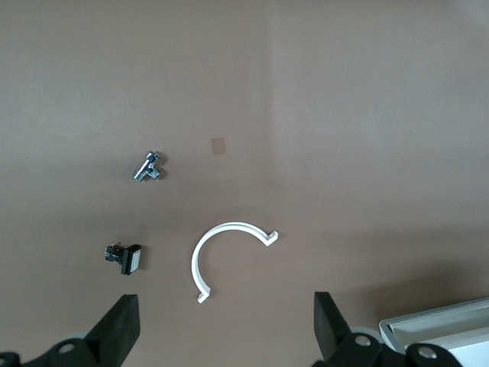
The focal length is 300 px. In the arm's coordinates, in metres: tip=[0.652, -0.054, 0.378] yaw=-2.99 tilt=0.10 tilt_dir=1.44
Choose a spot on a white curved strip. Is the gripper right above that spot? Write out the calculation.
White curved strip: at (233, 225)
Where the gripper would land: (247, 182)
Gap right in the picture: about -0.026 m
Gap up in the picture: about -0.080 m
Picture right, in the arm's axes = (cos(yaw), sin(yaw)) = (cos(-2.99), sin(-2.99)) = (-0.989, -0.151)
Picture up, in the arm's axes = (-sin(yaw), cos(yaw)) = (0.151, -0.989)
Move = gap right * picture right + gap up * picture up = -0.026 * (-0.989, -0.151) + (-0.080) * (0.151, -0.989) = (0.014, 0.083) m
Target = tip + move = (0.652, -0.054) + (0.014, 0.083) = (0.666, 0.029) m
Length of the move = sqrt(0.014^2 + 0.083^2) = 0.084 m
Lined up (within 0.02 m)? 0.084 >= 0.02, so no
